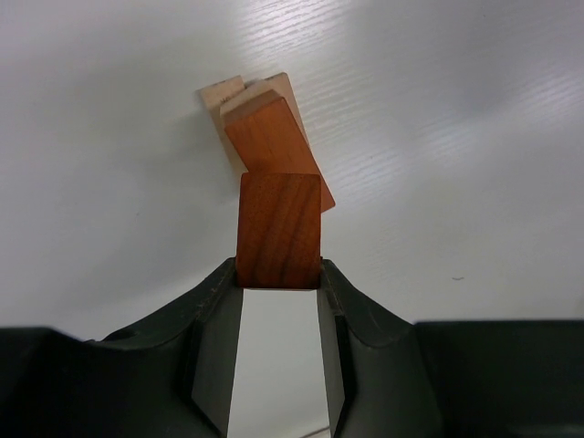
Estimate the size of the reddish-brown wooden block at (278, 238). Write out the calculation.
Actual span ≈ 4.0 cm
Edge pixels: (277, 287), (280, 173)
Apparent span = √((280 - 277)² + (287 - 173)²) = 114 px
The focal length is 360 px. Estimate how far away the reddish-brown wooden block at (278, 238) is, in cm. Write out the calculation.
Depth = focal length · actual span / apparent span = 360 · 4.0 / 114 = 12.6 cm
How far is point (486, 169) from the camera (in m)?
0.27
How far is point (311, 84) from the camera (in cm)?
22.1
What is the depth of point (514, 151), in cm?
26.9
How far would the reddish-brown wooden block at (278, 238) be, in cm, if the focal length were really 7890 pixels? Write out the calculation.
Depth = focal length · actual span / apparent span = 7890 · 4.0 / 114 = 276.8 cm
